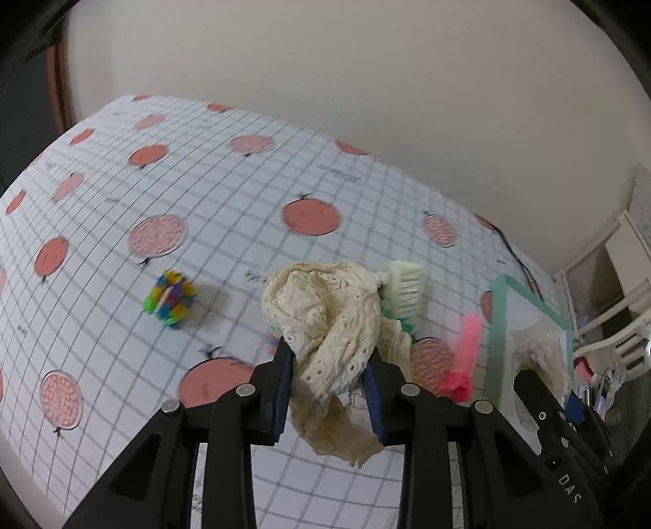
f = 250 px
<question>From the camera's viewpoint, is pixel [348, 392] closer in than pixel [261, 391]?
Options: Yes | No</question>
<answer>No</answer>
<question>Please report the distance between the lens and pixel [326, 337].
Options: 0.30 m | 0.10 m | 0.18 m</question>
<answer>0.10 m</answer>
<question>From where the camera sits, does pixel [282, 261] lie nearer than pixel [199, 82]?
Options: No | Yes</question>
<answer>Yes</answer>
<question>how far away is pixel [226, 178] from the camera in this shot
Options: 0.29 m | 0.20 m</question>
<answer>0.29 m</answer>
